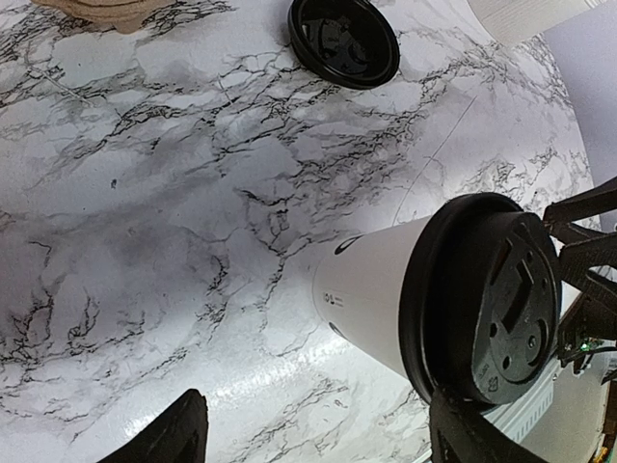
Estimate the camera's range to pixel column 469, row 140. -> Approximately 0.270 m.
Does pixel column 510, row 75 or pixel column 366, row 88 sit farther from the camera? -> Pixel column 510, row 75.
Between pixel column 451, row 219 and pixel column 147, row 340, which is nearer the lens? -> Pixel column 451, row 219.
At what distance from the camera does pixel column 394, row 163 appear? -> Approximately 0.230 m.
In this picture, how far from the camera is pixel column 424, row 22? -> Approximately 0.260 m.
